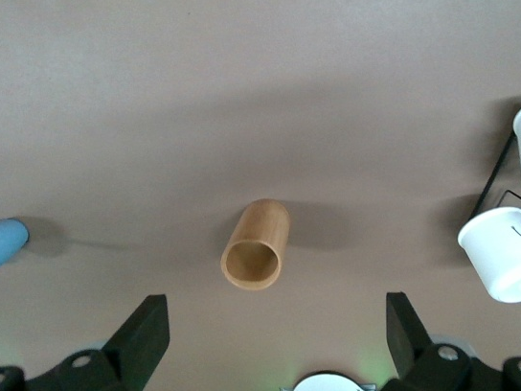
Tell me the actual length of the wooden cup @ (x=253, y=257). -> 140 millimetres
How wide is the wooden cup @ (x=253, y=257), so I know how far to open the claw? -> 75 millimetres
